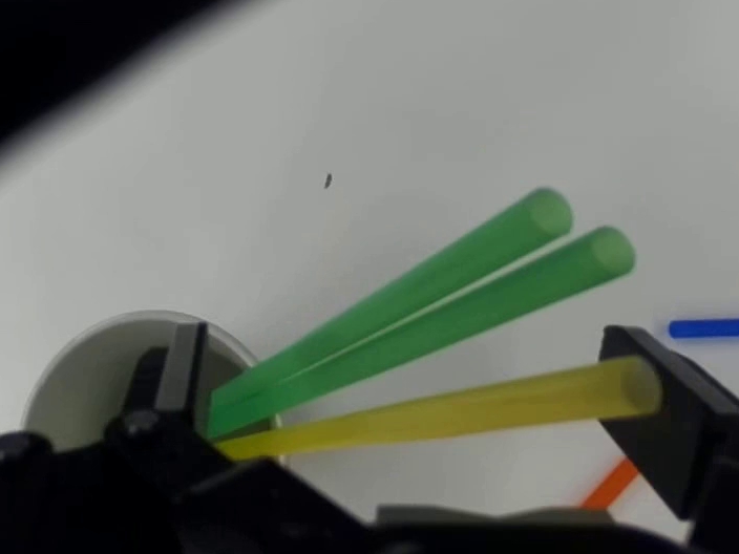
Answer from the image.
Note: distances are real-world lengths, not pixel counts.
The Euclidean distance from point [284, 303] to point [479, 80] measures 0.139 m.
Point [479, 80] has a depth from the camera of 0.348 m.
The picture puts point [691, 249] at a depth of 0.339 m.
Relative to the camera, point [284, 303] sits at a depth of 0.335 m.
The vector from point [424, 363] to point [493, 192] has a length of 0.085 m.
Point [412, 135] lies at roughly 0.345 m from the camera.
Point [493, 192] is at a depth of 0.342 m.
